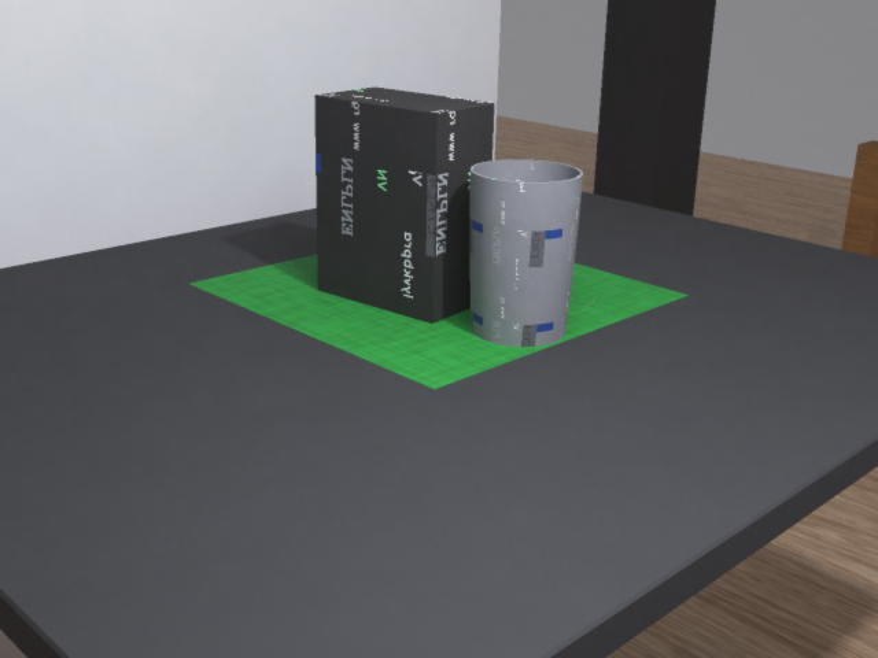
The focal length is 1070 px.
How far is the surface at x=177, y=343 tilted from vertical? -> 90 degrees
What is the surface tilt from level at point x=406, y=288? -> 90 degrees
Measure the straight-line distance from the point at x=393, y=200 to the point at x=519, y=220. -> 5.6 inches
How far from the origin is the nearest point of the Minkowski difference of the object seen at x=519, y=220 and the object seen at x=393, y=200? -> 0.8 inches
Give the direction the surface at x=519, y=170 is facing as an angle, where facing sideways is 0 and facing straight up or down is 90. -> 1 degree
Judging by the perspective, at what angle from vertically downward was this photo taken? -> 70 degrees
